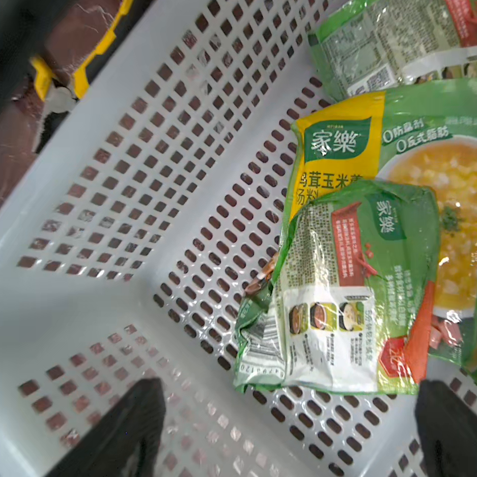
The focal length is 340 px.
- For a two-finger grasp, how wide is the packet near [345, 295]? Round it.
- I'd put it at 0.10m.
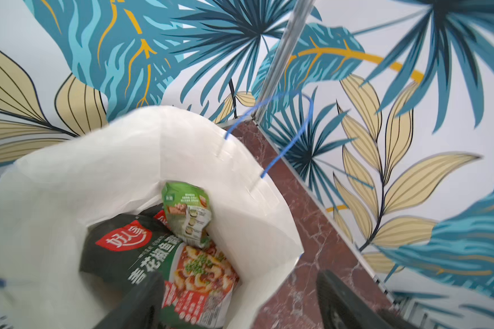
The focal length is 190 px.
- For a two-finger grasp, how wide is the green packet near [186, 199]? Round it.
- I'd put it at 0.09m.
